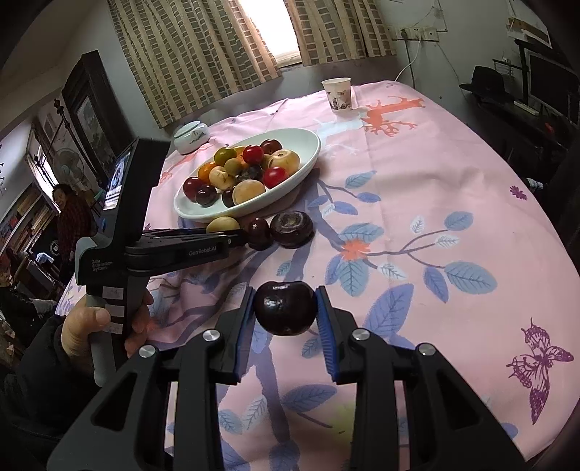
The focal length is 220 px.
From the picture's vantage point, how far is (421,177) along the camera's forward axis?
0.219 metres

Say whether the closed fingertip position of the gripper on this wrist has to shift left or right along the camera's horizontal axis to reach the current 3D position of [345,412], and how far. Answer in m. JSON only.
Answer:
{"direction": "right", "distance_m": 0.031}

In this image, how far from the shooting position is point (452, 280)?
0.134 m

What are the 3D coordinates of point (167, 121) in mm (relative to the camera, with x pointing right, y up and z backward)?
(-829, 804, -1236)

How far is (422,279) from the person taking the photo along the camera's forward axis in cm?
14.7

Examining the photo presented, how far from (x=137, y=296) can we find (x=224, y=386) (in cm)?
9.7

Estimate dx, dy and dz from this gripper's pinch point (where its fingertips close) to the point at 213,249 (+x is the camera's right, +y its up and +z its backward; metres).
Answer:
(-0.059, 0.027, -0.041)

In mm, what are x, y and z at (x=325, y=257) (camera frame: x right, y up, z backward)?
(35, -18, -202)

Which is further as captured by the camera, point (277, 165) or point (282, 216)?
point (277, 165)

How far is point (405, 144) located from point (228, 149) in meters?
0.288

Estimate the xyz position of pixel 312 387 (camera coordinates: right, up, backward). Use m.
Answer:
(0.015, -0.091, -0.112)

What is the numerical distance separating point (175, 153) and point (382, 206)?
0.806 meters

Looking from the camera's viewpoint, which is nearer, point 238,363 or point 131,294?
point 238,363

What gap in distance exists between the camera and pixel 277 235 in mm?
222

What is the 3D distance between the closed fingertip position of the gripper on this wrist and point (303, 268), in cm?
7.4

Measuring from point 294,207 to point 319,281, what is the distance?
116mm

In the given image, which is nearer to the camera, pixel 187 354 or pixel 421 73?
pixel 187 354

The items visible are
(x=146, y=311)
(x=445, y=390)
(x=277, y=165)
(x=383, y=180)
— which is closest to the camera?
(x=445, y=390)

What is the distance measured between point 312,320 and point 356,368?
48 millimetres

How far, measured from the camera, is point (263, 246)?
9.41 inches

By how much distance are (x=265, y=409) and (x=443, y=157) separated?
12.74 inches

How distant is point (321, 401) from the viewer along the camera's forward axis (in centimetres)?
10.3

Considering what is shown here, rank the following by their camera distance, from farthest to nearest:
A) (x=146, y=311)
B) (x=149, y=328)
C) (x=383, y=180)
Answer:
(x=383, y=180) → (x=149, y=328) → (x=146, y=311)

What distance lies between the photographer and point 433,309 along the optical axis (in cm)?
12.8

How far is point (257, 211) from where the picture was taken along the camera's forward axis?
0.925 ft

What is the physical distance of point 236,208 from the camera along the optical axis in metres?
0.248

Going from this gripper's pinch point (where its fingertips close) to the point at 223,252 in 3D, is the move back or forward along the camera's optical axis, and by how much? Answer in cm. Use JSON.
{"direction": "forward", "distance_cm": 5.0}
